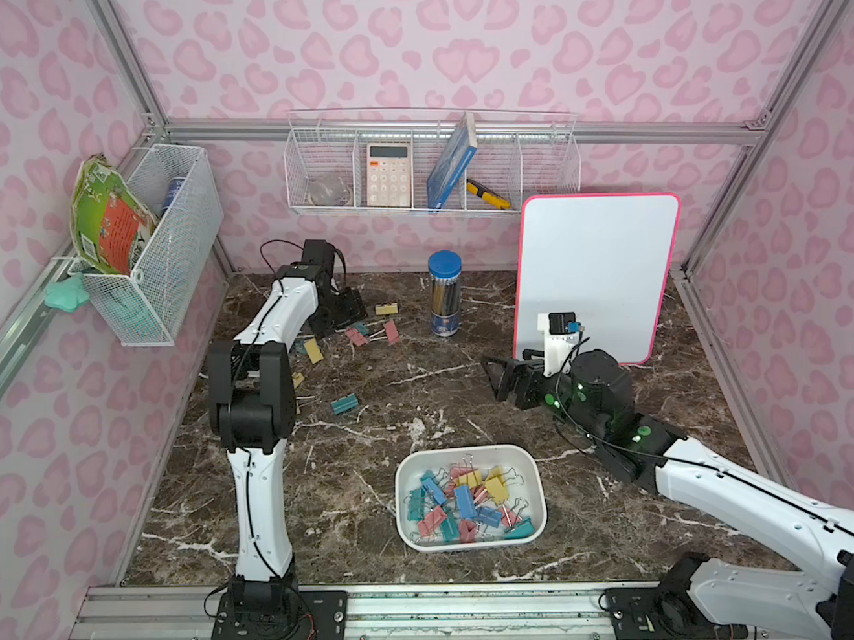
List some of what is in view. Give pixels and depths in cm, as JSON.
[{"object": "teal binder clip in tray", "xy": [417, 496], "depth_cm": 85.2}, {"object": "blue binder clip in tray", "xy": [434, 490], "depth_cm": 85.0}, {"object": "green red snack bag", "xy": [108, 215], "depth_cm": 74.5}, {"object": "yellow utility knife", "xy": [494, 198], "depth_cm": 98.1}, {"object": "white calculator", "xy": [389, 162], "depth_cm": 95.6}, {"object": "pink framed whiteboard", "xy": [601, 260], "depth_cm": 89.2}]
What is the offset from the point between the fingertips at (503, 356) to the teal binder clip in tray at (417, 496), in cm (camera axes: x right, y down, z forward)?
-14.2, 25.4, 6.8
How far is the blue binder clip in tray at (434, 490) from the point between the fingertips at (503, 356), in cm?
27.5
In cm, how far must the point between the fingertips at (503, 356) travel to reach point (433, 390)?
27.0
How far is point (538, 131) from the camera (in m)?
0.95
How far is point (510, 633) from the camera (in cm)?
73.6
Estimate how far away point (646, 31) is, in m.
0.85
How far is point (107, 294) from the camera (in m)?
0.72
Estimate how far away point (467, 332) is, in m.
1.11
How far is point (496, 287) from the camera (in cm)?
119.5
